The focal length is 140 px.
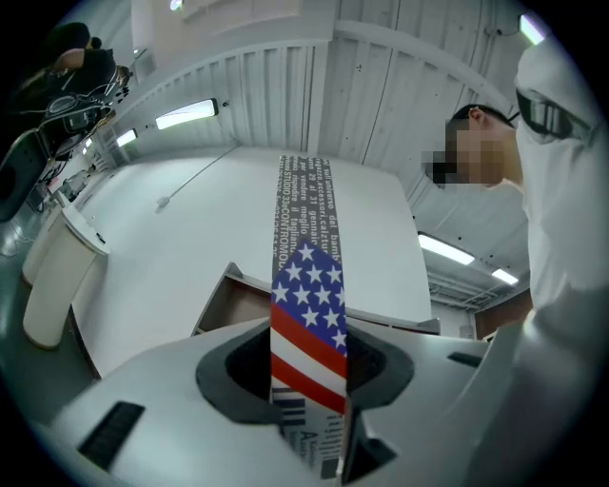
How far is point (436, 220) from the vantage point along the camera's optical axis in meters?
1.60

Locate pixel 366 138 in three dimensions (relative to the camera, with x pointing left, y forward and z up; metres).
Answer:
(-0.659, 1.221, 1.094)

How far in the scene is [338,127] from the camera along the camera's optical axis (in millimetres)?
1225

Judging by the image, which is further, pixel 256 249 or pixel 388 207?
pixel 388 207

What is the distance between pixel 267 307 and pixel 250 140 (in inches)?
77.63

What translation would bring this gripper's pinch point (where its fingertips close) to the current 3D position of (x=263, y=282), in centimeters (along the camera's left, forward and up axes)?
(18.9, 51.3, -12.0)

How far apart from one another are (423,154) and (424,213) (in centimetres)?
83.1

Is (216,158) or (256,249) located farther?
(216,158)

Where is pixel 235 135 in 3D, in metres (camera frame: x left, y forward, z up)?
(0.898, 1.536, 1.440)

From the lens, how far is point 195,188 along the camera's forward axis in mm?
1050

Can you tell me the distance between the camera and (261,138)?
4.995ft

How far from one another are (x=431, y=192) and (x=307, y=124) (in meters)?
1.67

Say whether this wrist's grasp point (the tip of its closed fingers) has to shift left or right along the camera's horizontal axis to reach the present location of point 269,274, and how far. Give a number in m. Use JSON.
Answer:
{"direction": "left", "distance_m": 0.168}

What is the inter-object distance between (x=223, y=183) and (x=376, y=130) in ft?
5.10

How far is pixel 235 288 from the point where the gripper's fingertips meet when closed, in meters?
0.58

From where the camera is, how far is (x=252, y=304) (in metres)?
0.56

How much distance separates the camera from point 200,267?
0.66 m

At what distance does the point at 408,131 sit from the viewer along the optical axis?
101.3 cm

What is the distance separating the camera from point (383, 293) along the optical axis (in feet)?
2.09

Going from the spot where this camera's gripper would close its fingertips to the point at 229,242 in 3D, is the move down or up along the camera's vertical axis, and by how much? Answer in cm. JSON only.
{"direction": "up", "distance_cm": 6.2}

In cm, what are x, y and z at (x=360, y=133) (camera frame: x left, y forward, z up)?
(-58.5, 120.6, 113.4)

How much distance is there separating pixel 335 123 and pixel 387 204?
3.274 feet

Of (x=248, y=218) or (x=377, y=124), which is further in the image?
(x=377, y=124)

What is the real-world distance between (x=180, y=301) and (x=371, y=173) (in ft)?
6.03

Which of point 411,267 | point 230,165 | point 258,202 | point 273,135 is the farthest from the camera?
point 273,135

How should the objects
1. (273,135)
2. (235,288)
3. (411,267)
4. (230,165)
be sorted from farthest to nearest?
1. (273,135)
2. (230,165)
3. (411,267)
4. (235,288)

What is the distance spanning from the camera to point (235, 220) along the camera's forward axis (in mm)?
856
